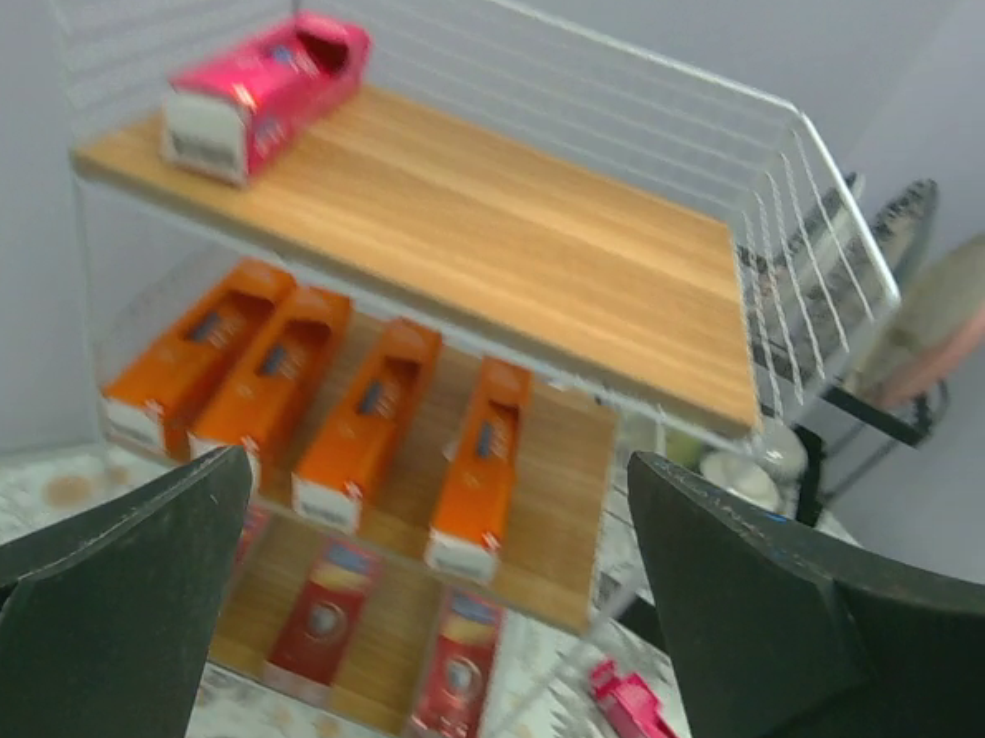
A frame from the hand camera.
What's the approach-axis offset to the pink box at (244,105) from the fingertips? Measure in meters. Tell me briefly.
Close to 0.156m.
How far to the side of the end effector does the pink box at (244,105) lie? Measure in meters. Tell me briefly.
For the pink box at (244,105): 0.075m left.
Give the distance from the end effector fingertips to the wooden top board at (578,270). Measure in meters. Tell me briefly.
My estimate: 0.175m.
